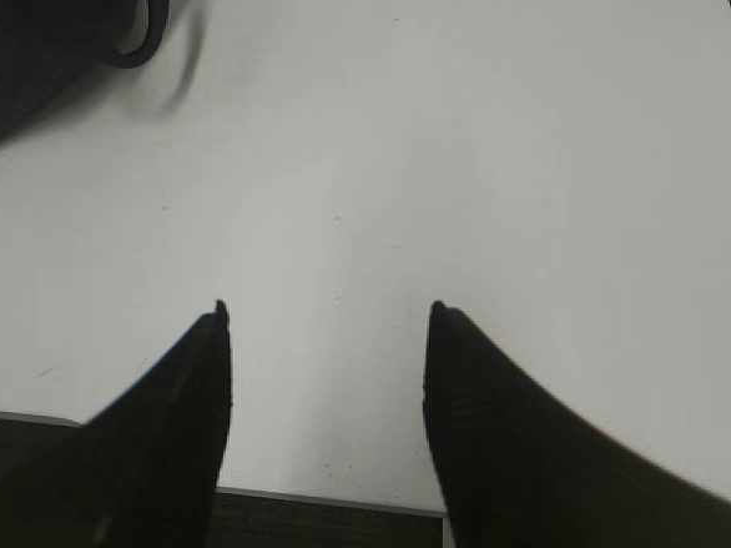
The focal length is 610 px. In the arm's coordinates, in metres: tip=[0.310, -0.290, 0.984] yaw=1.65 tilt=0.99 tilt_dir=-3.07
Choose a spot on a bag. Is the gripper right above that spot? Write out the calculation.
Bag: pixel (21, 38)
Spot straight below the gripper: (317, 511)
Error right in the picture ≈ -0.174 m
Error up in the picture ≈ 0.250 m
Picture right, in the arm's axes = (cos(yaw), sin(yaw)) = (cos(1.65), sin(1.65)) = (-0.079, 0.997)
Picture up, in the arm's axes = (-sin(yaw), cos(yaw)) = (-0.997, -0.079)
Move = error right × picture right + error up × picture up = -0.174 × (-0.079, 0.997) + 0.250 × (-0.997, -0.079) = (-0.236, -0.193) m
New position = tip + move = (0.310, -0.290) + (-0.236, -0.193) = (0.074, -0.483) m
Distance to move = √((-0.236)² + (-0.193)²) = 0.305 m
Lined up (within 0.02 m)? 0.305 ≥ 0.02, so no
